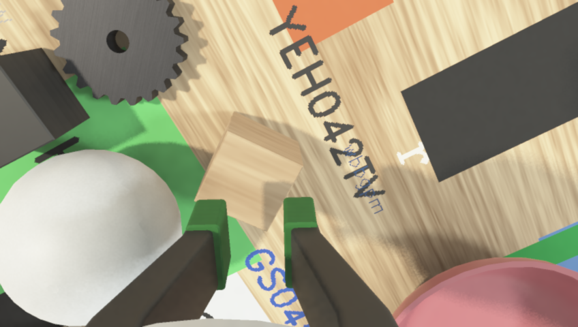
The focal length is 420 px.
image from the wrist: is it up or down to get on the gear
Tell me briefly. Up, as the camera sees it.
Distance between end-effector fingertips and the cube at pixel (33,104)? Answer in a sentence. I estimate 9.1 cm.
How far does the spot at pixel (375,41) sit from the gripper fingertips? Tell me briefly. About 9.4 cm straight-line.
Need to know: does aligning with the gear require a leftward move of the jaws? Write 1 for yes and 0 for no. 1
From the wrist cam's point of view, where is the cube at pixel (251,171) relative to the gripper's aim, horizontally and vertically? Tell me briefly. 0.3 cm left and 0.9 cm up, roughly.
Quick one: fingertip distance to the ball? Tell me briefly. 5.5 cm, roughly.
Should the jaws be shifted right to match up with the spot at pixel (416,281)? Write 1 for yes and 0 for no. 1
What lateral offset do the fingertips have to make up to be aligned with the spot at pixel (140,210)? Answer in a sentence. I'd say 4.1 cm left.
